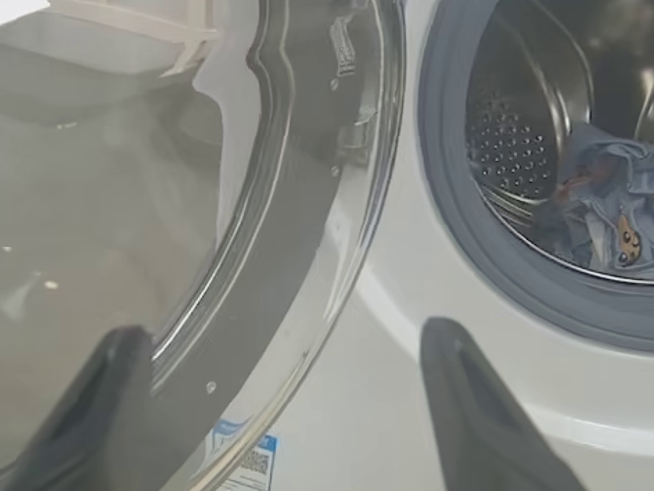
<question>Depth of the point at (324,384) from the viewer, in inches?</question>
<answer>Approximately 20.5 in</answer>
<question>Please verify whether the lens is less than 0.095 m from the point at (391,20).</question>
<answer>No</answer>
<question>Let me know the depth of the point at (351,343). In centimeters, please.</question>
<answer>Approximately 49.4 cm</answer>
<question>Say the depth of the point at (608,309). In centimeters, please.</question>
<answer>Approximately 45.8 cm</answer>
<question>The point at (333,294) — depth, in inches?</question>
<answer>Approximately 11.1 in</answer>
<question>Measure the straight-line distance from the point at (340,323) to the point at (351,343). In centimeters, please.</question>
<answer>Approximately 1.9 cm</answer>
